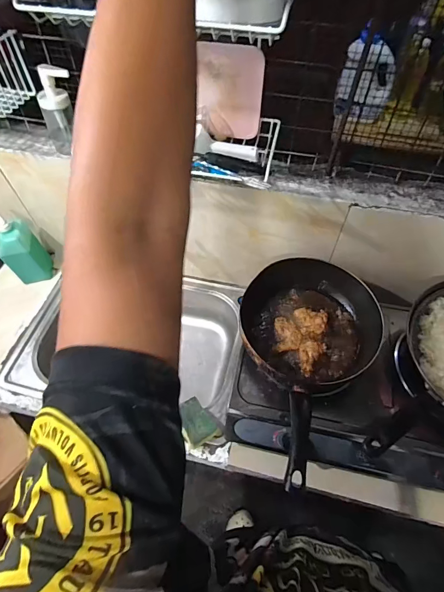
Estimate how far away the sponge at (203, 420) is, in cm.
79.0
